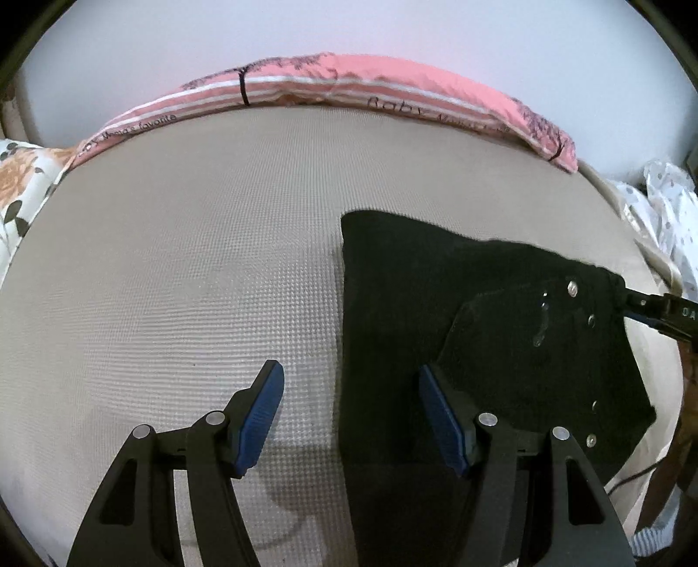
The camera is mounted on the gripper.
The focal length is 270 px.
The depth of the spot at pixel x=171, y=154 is 0.246 m.
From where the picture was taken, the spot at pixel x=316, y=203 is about 0.209 m away.
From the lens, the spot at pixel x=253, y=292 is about 0.160 m away.
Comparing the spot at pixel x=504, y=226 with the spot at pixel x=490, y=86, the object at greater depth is the spot at pixel x=490, y=86.
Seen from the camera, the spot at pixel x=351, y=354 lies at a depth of 0.123 m.
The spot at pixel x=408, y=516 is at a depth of 0.082 m.
